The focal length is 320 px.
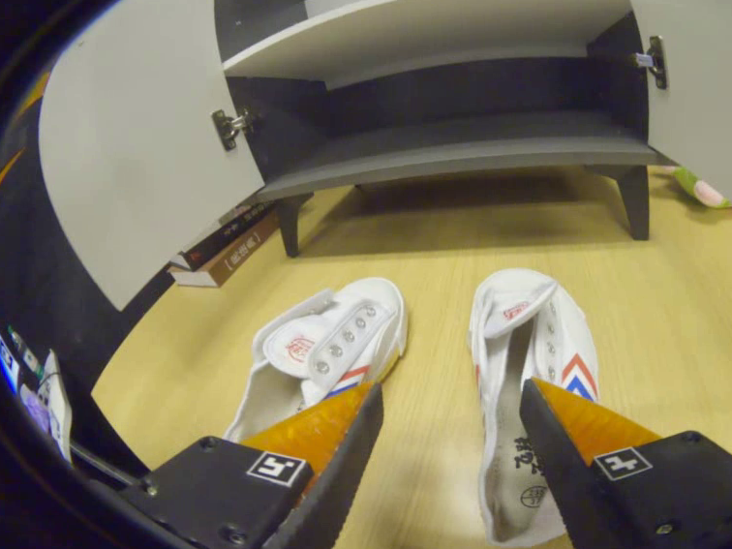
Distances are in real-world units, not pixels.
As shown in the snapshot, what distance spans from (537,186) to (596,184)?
0.09 m

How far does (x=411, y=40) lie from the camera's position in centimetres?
29.1

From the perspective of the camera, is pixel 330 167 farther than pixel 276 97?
No

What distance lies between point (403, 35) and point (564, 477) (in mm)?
459

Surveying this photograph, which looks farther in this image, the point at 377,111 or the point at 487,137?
the point at 377,111

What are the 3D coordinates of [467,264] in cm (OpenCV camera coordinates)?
(10.1, -1.1, 30.1)

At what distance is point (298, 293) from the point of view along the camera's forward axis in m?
0.36

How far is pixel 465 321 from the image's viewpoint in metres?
0.25

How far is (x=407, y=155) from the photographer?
0.935 feet

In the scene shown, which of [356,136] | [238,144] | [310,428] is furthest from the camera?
[356,136]

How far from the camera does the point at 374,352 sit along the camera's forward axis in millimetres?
201

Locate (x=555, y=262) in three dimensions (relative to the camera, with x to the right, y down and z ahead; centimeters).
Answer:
(18.0, -1.2, 25.7)

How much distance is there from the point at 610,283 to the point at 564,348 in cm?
12.9

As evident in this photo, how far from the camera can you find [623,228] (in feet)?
0.83

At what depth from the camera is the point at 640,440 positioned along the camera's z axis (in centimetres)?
5.7

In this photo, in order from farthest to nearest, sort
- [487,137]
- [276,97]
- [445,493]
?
[276,97] > [487,137] > [445,493]

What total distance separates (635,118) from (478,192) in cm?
25.4

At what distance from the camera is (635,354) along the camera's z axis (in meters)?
0.15

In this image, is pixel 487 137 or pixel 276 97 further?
pixel 276 97

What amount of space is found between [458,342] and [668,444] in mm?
190

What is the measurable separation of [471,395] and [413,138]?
0.32 m

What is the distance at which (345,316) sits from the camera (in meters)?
0.20

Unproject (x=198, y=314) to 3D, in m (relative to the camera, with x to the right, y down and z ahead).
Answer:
(-0.257, 0.067, 0.416)
